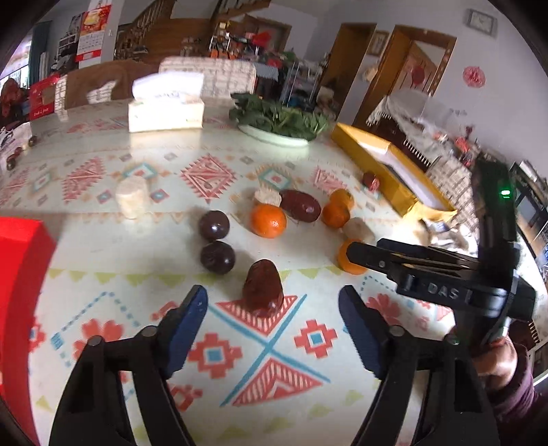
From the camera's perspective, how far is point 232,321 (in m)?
0.143

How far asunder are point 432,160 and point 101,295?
5.445ft

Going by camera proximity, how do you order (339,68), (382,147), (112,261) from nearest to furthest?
(112,261) < (382,147) < (339,68)

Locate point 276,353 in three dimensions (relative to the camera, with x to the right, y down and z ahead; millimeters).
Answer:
(2, 88, 134)

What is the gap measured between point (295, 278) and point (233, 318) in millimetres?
67

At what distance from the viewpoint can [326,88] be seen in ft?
10.019

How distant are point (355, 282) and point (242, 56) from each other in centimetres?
302.3

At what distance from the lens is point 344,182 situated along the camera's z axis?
0.339 metres

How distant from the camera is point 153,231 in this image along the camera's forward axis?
17.3 centimetres

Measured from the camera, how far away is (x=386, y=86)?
6.518ft

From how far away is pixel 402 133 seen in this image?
128.0 cm

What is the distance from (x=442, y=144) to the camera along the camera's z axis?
99.2cm

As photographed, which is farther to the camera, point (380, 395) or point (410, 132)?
point (410, 132)

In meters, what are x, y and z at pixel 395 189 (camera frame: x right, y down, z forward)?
(0.217, -0.074, 0.325)

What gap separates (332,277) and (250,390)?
5.01 inches

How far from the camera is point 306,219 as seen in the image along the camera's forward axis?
0.738 feet

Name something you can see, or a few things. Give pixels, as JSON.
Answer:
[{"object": "red box", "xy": [20, 275]}]

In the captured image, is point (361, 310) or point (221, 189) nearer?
point (361, 310)
